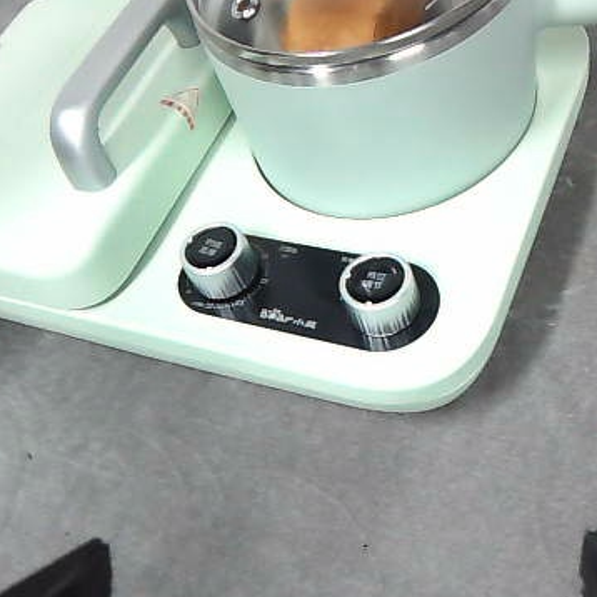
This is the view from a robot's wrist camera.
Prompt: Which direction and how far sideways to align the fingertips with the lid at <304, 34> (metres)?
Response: left 0.018 meters

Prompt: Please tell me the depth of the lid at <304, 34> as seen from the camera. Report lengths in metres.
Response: 0.328 meters

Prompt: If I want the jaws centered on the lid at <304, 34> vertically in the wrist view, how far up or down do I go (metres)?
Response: up 0.094 meters

